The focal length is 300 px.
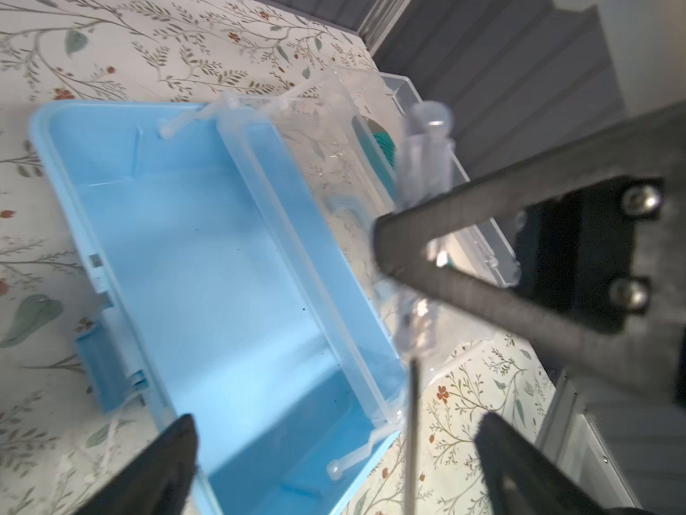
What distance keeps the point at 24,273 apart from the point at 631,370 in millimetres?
291

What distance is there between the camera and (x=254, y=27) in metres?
0.417

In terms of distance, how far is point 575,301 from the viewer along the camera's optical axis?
0.299ft

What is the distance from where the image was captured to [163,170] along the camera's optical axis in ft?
0.831

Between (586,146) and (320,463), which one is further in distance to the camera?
(320,463)

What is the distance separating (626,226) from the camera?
7.9 centimetres

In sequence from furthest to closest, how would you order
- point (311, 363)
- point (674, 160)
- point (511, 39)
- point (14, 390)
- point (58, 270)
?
1. point (511, 39)
2. point (311, 363)
3. point (58, 270)
4. point (14, 390)
5. point (674, 160)

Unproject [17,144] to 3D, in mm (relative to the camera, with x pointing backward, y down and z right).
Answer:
(-208, -74, -228)

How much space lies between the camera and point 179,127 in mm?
215

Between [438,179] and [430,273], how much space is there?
2.7 centimetres

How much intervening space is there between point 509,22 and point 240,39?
422 mm

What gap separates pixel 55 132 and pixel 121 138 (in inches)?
1.54

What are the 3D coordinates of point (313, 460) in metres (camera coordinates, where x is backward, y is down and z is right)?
(-0.226, 0.142, -0.022)

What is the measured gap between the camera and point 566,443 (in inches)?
18.32

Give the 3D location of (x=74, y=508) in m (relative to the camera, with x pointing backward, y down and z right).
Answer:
(-0.160, 0.127, -0.145)

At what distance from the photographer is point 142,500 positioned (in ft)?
0.220

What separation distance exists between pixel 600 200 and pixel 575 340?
0.036 m

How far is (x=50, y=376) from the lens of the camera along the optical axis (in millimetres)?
174

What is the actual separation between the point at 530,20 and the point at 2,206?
0.658 metres

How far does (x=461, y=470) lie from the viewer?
326 mm

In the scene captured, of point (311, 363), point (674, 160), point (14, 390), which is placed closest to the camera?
point (674, 160)

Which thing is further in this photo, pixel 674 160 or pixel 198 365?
pixel 198 365

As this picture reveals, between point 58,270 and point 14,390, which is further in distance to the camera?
point 58,270
